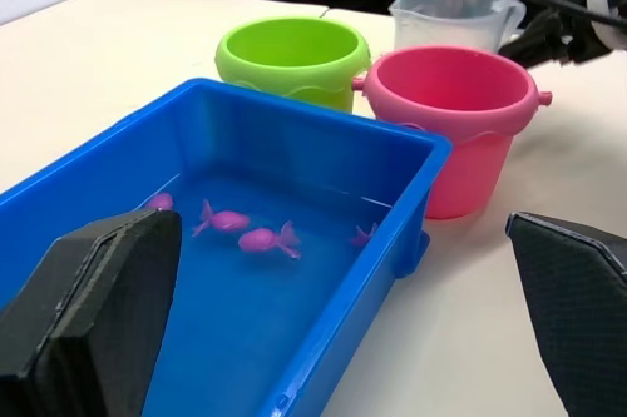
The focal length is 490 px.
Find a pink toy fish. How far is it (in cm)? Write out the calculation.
Location: (256, 242)
Edges: (240, 240), (297, 240)
Size in pixels = 297 - 240 = 57 px
Physical size ≈ 3.7 cm
Depth = focal length × physical size / size in pixels = 490 × 3.7 / 57 = 31.8 cm
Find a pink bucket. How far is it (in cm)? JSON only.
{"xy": [468, 95], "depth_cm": 36.6}
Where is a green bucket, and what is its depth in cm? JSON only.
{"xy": [295, 48], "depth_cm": 41.9}
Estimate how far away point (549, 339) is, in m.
0.086
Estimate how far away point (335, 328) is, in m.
0.188
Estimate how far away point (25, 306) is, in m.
0.062
